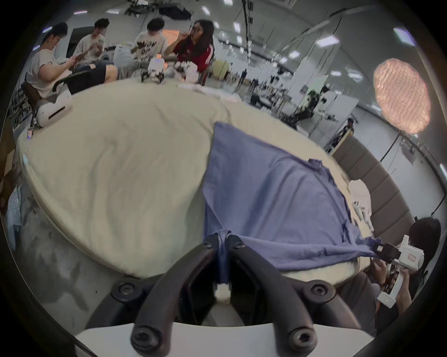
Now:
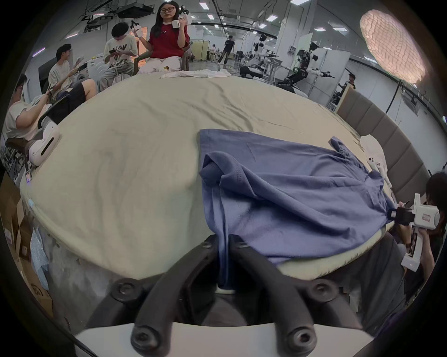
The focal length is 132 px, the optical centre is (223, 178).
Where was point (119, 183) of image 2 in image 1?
[117, 172]
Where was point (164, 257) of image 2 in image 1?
[144, 249]
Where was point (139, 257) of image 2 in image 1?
[120, 244]
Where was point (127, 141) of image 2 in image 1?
[134, 137]
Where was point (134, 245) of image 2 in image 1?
[118, 232]
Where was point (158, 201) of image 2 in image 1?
[150, 199]
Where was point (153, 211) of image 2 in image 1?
[143, 206]
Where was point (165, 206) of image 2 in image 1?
[155, 205]
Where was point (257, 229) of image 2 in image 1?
hidden
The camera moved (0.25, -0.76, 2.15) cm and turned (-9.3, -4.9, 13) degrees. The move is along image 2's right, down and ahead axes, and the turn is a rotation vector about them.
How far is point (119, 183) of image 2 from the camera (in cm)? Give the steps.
In image 1: (117, 172)
Lens distortion: too large to triangulate
Depth ~ 16.6 cm
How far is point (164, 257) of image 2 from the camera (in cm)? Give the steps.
In image 1: (144, 249)
Lens distortion: too large to triangulate
Depth ~ 12.3 cm
